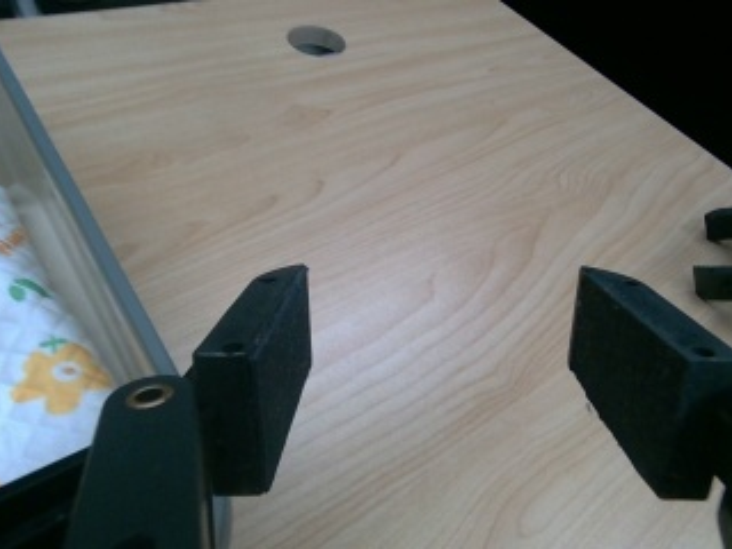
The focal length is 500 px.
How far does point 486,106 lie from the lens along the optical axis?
406 mm

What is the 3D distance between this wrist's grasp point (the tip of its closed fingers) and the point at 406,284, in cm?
17.0

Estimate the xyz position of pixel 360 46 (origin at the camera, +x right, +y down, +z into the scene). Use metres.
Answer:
(-0.004, -0.197, 0.428)

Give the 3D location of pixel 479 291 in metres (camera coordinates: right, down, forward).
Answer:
(0.067, 0.010, 0.287)

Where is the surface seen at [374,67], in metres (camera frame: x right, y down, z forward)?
(0.007, -0.173, 0.413)

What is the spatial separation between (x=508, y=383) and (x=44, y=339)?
20.8 cm

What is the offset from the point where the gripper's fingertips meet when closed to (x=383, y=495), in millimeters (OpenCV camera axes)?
(-9, 89, 101)

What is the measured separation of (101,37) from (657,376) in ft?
1.40

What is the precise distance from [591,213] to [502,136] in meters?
0.09

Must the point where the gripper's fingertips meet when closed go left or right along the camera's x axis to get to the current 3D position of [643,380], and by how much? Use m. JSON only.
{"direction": "right", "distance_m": 0.027}

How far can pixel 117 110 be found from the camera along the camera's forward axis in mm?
329

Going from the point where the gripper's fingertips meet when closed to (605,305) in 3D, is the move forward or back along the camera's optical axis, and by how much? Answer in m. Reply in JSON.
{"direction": "back", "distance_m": 0.025}

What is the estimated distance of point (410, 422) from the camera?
0.769 ft

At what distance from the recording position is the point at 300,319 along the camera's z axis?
0.10 metres

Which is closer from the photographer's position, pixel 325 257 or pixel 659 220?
pixel 325 257

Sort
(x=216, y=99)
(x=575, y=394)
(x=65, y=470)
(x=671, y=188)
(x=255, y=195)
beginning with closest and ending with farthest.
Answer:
(x=65, y=470) → (x=575, y=394) → (x=255, y=195) → (x=216, y=99) → (x=671, y=188)

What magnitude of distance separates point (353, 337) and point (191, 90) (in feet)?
0.73

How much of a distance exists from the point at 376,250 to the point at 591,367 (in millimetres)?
207

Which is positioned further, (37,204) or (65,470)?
(37,204)

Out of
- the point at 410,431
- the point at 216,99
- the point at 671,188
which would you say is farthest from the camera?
the point at 671,188

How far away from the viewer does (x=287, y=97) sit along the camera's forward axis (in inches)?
14.49

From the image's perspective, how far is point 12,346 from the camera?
0.624 ft

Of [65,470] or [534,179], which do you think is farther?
[534,179]

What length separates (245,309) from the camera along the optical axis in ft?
0.28

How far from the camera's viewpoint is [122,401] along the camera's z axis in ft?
0.22

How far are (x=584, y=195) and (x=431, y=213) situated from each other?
0.13 metres

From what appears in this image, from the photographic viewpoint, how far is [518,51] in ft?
1.56
